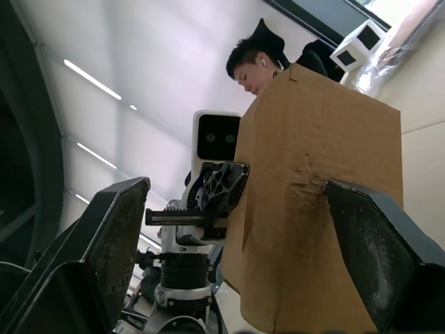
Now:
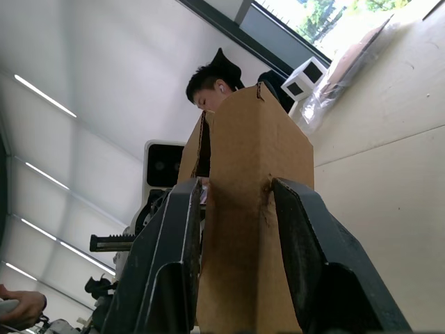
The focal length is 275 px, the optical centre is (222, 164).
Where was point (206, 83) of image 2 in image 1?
[247, 57]
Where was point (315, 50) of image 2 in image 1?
[369, 13]
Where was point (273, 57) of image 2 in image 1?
[321, 25]
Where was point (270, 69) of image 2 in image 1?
[317, 38]
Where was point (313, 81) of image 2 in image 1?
[369, 48]
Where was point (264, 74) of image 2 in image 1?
[310, 45]
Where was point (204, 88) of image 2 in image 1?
[245, 62]
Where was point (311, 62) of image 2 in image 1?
[367, 26]
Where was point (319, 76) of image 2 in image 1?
[376, 41]
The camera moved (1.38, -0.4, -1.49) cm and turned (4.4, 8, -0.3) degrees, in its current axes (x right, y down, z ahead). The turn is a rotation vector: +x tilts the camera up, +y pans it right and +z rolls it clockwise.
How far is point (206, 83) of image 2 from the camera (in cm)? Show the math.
Same point in image 1: (247, 57)
Lens distortion: small
With the camera's turn undone = (247, 57) rotated by (-4.4, -8, 0.3) degrees = (209, 81)
Shift in x = 209 - 206 = 3 px, too small to triangulate
Estimated depth: about 110.7 cm
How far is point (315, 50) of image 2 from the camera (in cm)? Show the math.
Same point in image 1: (369, 13)
Lens distortion: small
With the camera's turn undone = (369, 13) rotated by (-4.4, -8, 0.3) degrees = (319, 48)
Shift in x = 319 - 315 = 4 px, too small to triangulate
Estimated depth: about 107.9 cm
